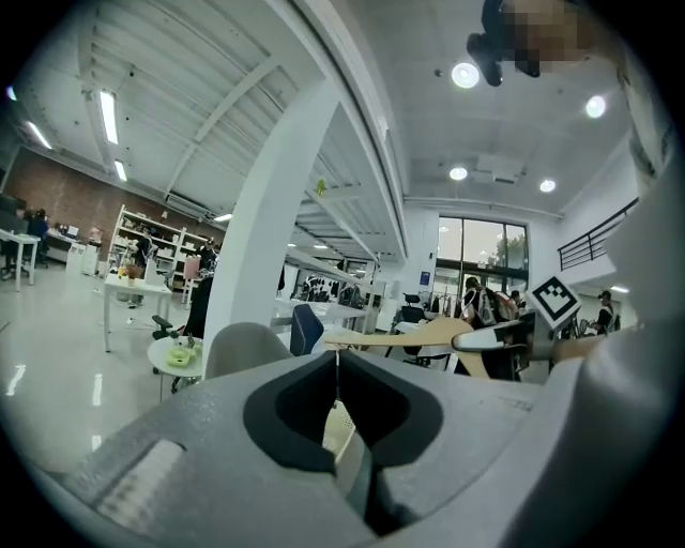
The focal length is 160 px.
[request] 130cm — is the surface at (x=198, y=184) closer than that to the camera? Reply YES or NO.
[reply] NO
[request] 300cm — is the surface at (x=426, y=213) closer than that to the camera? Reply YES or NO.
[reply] NO
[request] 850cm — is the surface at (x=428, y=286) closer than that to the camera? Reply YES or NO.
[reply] YES
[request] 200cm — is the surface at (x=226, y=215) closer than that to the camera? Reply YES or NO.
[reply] NO
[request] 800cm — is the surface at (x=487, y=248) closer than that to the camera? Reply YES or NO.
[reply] YES
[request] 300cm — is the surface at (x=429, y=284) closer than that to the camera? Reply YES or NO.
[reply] NO
